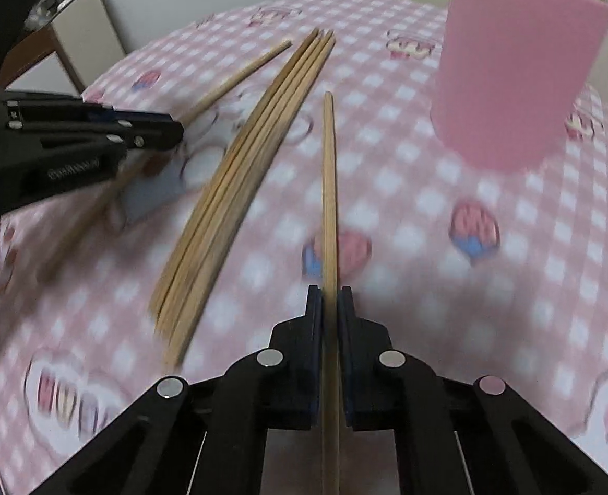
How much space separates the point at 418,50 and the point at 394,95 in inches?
2.76

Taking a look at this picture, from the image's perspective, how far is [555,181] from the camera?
14.2cm

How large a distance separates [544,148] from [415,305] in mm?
111

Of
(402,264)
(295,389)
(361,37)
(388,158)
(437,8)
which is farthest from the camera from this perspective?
(437,8)

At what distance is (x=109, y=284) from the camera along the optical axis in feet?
0.477

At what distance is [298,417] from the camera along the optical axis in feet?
0.227

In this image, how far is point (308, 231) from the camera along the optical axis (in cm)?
14.6

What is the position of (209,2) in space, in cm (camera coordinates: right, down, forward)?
(-45.5, -108.1, 110.2)

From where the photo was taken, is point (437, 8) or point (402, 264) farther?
point (437, 8)

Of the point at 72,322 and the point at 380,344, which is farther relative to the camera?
the point at 72,322

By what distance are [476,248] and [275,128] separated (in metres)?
0.125

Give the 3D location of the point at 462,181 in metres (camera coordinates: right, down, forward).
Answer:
(0.081, -0.033, 0.149)

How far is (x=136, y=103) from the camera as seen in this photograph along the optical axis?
0.216 m

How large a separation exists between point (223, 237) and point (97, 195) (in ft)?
0.338

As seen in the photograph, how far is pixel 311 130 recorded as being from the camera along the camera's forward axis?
0.578ft

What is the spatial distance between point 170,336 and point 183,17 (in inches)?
61.01

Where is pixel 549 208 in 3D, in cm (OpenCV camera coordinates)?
(13.0, -1.8, 13.5)

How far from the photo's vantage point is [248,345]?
126mm

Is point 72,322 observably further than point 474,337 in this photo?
Yes

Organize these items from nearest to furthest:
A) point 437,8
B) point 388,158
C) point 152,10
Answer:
point 388,158 → point 437,8 → point 152,10

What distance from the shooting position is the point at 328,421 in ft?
0.347

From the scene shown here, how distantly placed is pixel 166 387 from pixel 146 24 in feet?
5.273

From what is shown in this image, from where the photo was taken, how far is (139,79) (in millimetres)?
236
